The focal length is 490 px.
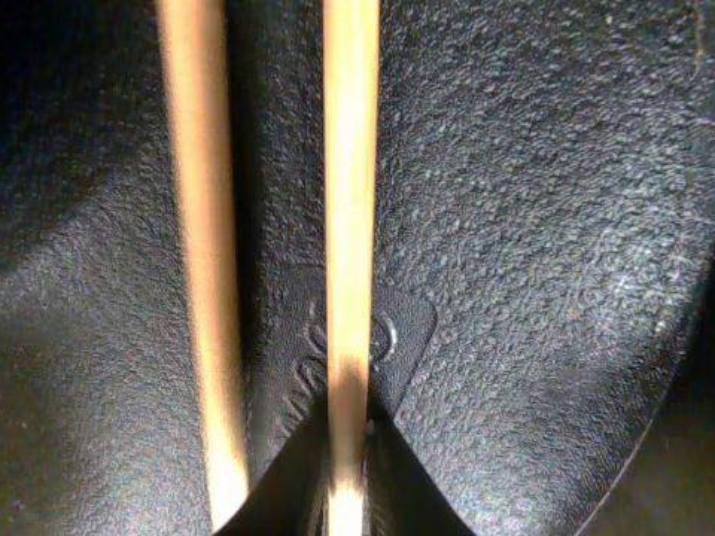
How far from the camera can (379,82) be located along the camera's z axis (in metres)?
0.070

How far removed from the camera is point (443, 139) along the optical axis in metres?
0.073

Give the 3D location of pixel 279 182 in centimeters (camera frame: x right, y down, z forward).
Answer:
(-1.2, -1.3, 7.6)

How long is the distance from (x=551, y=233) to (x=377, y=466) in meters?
0.047

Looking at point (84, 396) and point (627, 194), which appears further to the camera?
point (84, 396)

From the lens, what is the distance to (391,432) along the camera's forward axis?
0.279ft

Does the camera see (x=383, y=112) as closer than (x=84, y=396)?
Yes

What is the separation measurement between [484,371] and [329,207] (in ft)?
0.139

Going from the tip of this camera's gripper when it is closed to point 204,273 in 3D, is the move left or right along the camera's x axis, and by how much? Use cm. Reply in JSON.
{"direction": "left", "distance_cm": 2.3}

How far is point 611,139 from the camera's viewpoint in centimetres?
7.1

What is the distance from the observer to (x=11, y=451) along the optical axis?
10.8 cm

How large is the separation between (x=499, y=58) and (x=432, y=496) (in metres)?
0.060

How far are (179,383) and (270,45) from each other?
65mm

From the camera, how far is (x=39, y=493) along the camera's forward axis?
114mm

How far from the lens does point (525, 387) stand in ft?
0.298

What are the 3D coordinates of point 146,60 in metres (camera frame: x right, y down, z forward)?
(-0.031, -0.030, 0.069)

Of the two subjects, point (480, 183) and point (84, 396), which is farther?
point (84, 396)

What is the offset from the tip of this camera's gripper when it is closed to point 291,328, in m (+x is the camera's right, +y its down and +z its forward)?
(-0.009, -0.024, -0.008)

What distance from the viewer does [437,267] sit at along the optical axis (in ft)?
0.268

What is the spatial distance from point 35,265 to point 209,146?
0.042 metres

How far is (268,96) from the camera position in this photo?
0.070 meters

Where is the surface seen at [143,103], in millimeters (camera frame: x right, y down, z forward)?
(-32, -25, 72)

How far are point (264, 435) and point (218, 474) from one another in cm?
1.3

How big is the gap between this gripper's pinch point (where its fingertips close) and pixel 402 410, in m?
0.014
